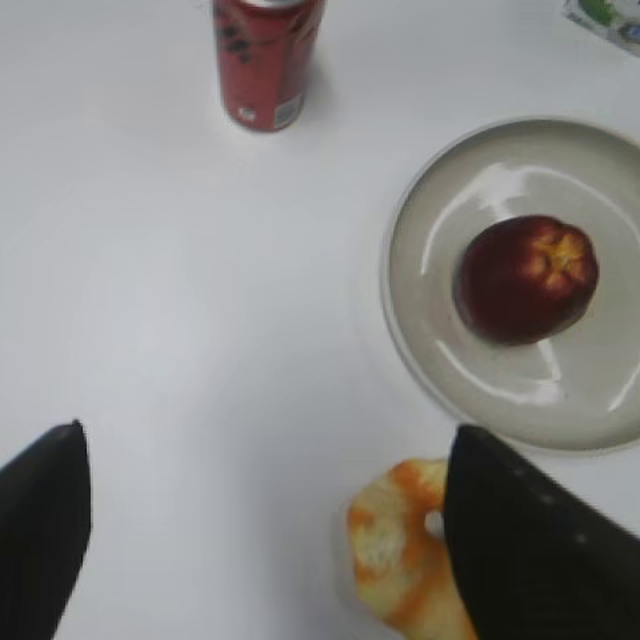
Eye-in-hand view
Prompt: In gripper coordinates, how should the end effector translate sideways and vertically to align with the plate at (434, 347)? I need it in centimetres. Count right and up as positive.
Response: (10.8, -10.2)

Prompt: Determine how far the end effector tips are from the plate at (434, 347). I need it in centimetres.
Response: 30.7

